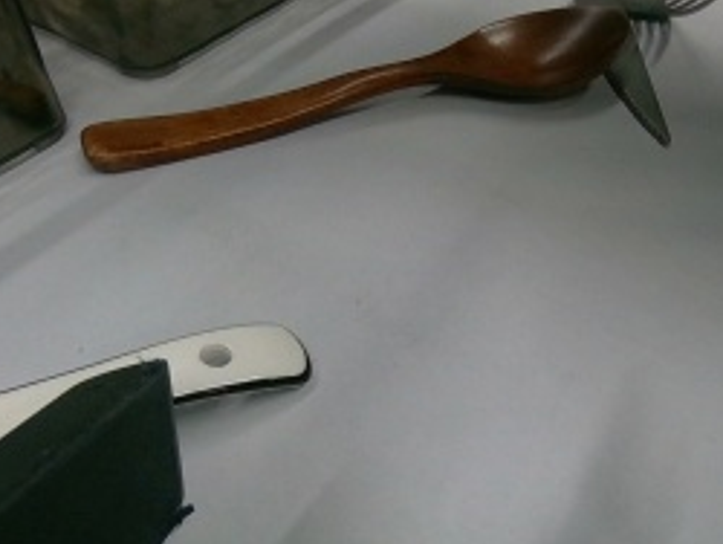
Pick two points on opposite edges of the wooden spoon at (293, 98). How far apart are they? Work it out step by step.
True span ≈ 17.3 cm
Opposite edges: (81, 135), (622, 41)
Span in the image = √((622 - 81)² + (135 - 41)²) = 549 px
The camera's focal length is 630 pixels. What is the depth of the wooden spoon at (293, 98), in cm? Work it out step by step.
Depth = focal length · true span / span in the image = 630 · 17.3 / 549 = 19.9 cm
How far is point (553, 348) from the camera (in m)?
0.153
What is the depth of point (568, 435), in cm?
14.0
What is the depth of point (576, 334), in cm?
15.7
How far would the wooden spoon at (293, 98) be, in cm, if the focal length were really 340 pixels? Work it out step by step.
Depth = focal length · true span / span in the image = 340 · 17.3 / 549 = 10.7 cm
